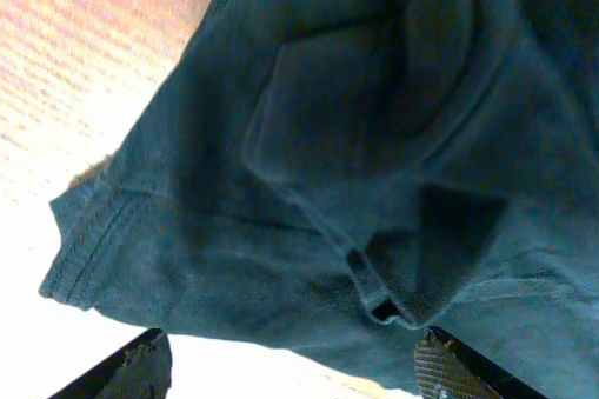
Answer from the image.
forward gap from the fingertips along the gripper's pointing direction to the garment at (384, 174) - 0.036 m
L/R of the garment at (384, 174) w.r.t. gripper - right
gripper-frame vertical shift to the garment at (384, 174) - up by 0.032 m
